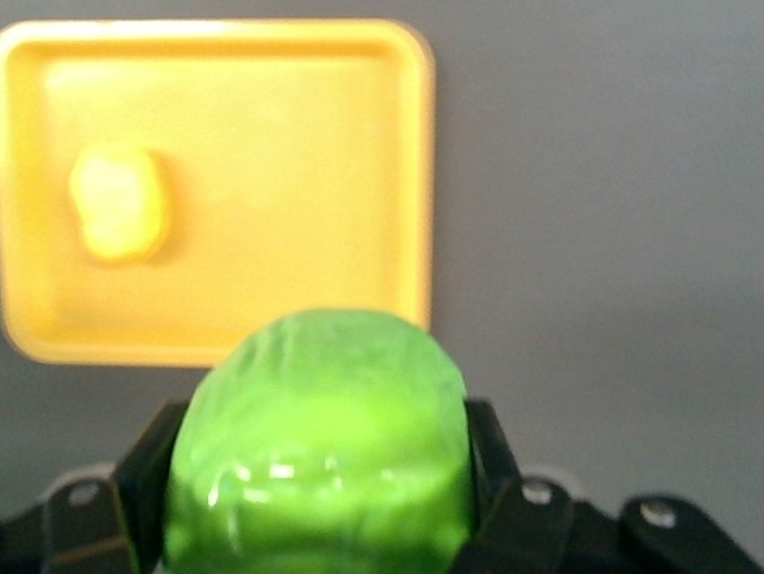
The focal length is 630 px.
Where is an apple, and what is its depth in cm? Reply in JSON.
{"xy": [317, 459], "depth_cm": 11.4}
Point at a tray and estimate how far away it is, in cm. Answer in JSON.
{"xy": [303, 147], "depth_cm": 49.5}
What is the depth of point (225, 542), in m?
0.112
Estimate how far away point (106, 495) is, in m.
0.113
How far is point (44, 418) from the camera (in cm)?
53.7
